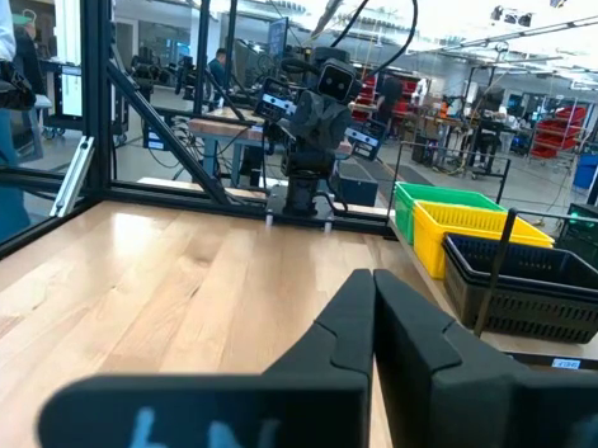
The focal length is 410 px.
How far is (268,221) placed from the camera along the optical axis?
0.769 meters

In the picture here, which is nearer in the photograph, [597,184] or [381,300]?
[381,300]

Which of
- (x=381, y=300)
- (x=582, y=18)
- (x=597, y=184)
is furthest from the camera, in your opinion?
(x=582, y=18)

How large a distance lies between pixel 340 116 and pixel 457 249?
0.879 feet

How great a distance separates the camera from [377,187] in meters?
2.269

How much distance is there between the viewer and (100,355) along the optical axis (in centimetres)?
37.2

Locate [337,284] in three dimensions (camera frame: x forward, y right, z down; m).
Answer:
(0.560, 0.053, 0.083)

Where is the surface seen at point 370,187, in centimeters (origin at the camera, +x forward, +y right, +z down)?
(225.9, 39.7, -20.4)

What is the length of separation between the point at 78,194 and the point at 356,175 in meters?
1.842

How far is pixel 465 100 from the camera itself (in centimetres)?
460.7

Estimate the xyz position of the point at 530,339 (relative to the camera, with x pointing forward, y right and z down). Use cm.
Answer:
(39.0, 23.0, 11.5)

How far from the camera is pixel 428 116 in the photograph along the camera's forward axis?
4.790m

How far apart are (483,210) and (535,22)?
15.675 ft

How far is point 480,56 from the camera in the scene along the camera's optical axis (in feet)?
14.730

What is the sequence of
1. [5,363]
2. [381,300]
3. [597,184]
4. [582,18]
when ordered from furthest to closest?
[582,18], [597,184], [5,363], [381,300]

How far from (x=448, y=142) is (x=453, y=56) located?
979mm

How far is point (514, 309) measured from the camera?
0.379 metres

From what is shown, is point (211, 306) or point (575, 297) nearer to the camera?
point (575, 297)

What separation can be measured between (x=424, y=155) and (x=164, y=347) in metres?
5.002

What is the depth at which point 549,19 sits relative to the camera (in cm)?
412.4

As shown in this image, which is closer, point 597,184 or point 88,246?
point 88,246

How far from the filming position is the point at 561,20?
13.336 feet

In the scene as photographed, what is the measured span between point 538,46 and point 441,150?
4.925ft
